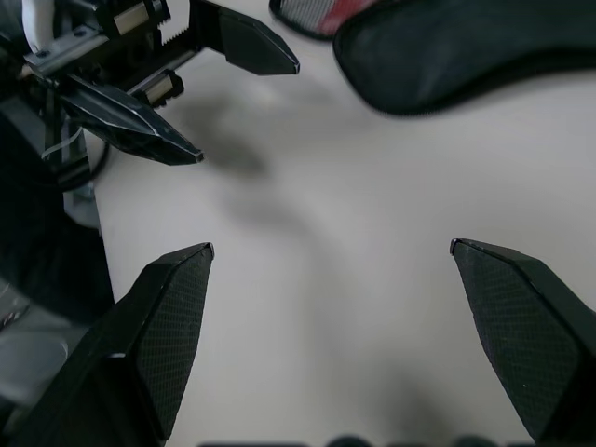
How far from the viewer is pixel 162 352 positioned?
68 millimetres

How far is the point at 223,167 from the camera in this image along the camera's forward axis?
235 millimetres

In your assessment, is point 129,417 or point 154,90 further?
point 154,90

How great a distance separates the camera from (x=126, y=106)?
0.15 meters

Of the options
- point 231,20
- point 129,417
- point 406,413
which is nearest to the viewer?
point 129,417

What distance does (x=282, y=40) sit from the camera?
0.591 ft

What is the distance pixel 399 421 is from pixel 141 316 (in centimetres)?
11.2

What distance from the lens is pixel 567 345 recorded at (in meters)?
0.06

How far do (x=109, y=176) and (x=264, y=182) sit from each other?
0.14 meters

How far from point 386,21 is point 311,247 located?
0.589ft

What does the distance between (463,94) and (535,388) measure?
193mm

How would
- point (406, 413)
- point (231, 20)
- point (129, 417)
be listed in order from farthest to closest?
point (231, 20) → point (406, 413) → point (129, 417)

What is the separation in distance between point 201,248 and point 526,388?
0.08m

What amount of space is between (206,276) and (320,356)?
8.5cm

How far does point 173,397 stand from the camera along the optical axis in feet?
0.24

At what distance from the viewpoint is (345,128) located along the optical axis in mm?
232

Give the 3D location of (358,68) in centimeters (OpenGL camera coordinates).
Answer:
(4.4, 10.4, -24.7)

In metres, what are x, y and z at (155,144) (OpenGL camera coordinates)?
(-0.056, 0.032, -0.150)

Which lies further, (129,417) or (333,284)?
(333,284)

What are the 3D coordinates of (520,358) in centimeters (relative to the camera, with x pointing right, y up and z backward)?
(4.6, -2.7, -7.3)

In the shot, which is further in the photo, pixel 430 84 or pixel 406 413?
pixel 430 84

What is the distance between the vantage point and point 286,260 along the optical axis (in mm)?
191

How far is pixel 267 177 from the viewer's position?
223 millimetres
